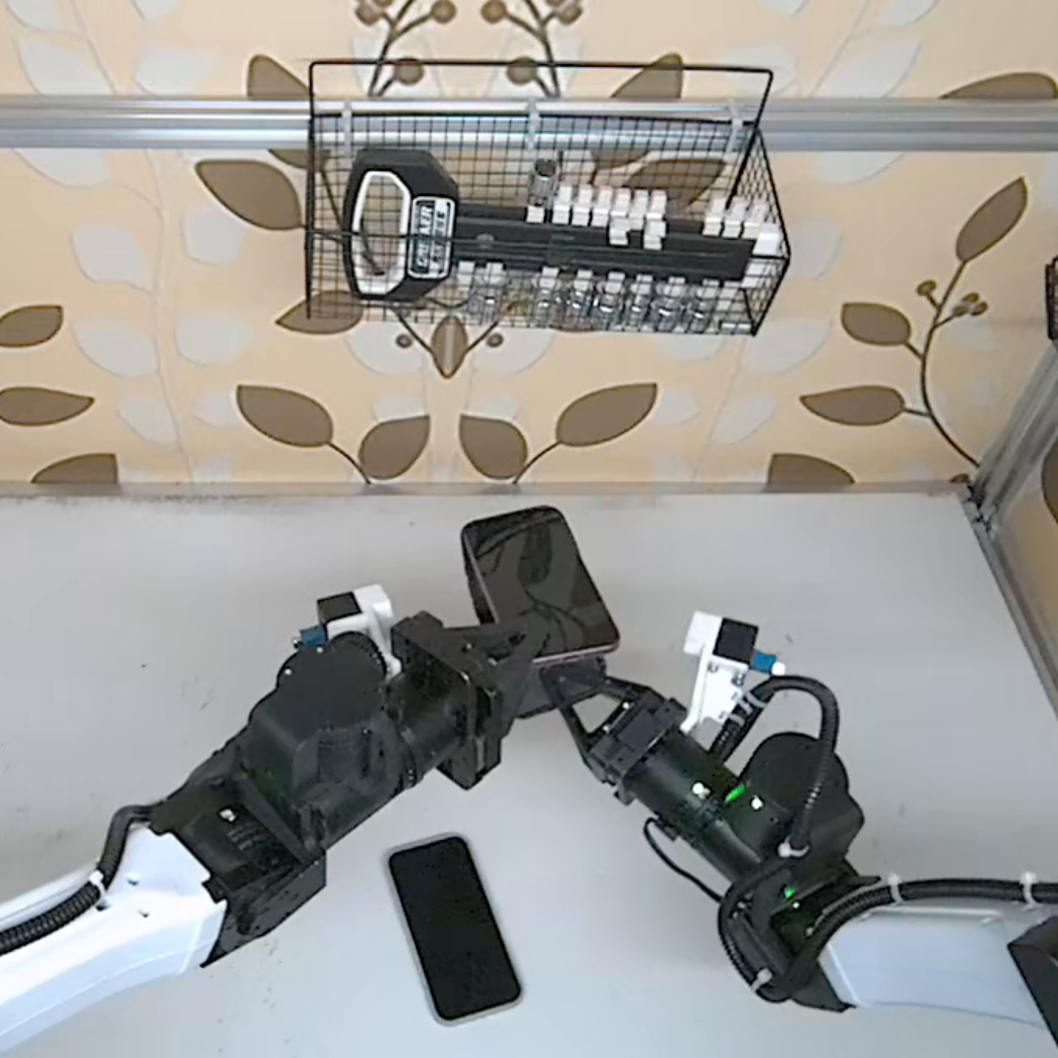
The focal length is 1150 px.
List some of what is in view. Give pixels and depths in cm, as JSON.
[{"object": "black tool in basket", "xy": [407, 234], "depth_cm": 85.3}, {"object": "phone in white case", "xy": [457, 937], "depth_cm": 90.1}]
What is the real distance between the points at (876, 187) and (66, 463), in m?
0.830
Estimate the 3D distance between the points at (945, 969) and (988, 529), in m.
0.798
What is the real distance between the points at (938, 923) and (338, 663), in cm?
33.1
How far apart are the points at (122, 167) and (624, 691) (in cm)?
61.8
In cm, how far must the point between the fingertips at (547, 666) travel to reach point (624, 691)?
6.3
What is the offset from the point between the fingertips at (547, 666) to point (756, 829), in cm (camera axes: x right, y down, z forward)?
10.3, 9.0, -14.5
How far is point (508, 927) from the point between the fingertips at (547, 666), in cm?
22.8
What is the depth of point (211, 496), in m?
1.227
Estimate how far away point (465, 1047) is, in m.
0.875
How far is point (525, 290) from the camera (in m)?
0.877
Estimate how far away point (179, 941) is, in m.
0.549
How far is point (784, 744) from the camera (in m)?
0.687
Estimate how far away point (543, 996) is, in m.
0.887
